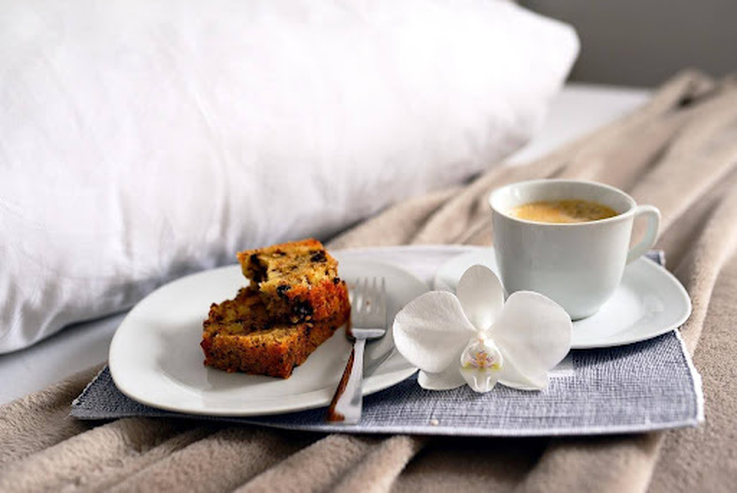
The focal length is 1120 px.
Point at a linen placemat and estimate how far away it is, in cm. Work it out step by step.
Position in the image: (500, 411)
Endpoints: (72, 407), (698, 385)
Size in pixels = sqrt((698 - 72)^2 + (407 - 385)^2) = 626 px
Actual size: about 36.4 cm
Distance = focal length * actual size / size in pixels = 1120 * 36.4 / 626 = 65.1 cm
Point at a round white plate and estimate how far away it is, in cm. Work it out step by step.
Position in the image: (208, 391)
Endpoints: (110, 359), (392, 339)
Size in pixels = sqrt((392 - 110)^2 + (359 - 339)^2) = 283 px
Actual size: about 17.7 cm
Distance = focal length * actual size / size in pixels = 1120 * 17.7 / 283 = 70.0 cm
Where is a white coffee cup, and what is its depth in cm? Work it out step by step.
Position in the image: (567, 245)
Endpoints: (494, 240), (651, 247)
Size in pixels = sqrt((651 - 494)^2 + (247 - 240)^2) = 157 px
Actual size: about 10.2 cm
Distance = focal length * actual size / size in pixels = 1120 * 10.2 / 157 = 72.8 cm
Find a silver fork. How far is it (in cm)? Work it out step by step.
Position in the image: (359, 335)
Endpoints: (343, 423), (374, 278)
Size in pixels = sqrt((374 - 343)^2 + (423 - 278)^2) = 148 px
Actual size: about 9.6 cm
Distance = focal length * actual size / size in pixels = 1120 * 9.6 / 148 = 72.6 cm
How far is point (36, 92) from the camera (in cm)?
74.8
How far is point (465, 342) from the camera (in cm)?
68.1
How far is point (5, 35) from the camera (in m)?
0.758
